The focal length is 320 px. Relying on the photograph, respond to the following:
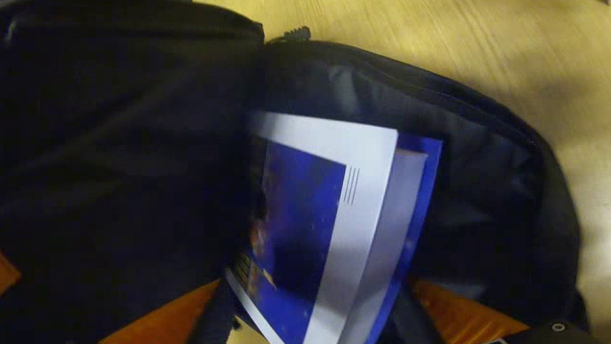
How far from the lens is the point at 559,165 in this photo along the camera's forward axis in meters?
0.134

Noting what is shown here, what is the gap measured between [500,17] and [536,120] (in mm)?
81

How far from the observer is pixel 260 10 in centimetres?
33.6

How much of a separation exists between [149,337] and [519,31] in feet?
0.860

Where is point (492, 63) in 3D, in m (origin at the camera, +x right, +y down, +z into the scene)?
(0.120, -0.077, 0.160)

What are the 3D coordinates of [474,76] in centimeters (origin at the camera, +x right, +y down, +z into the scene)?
(11.0, -6.9, 17.0)

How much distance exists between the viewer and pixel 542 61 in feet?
0.441

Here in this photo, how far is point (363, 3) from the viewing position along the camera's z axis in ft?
0.752

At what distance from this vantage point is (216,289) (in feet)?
0.465

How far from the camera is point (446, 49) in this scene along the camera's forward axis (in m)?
0.182

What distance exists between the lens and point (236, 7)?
14.94 inches

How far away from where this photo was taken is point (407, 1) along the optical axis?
0.199 metres

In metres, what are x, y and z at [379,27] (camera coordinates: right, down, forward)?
(0.061, -0.132, 0.220)

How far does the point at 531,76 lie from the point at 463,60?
5.0cm

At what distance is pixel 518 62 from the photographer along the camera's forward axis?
0.147m

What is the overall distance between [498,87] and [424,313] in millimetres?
153
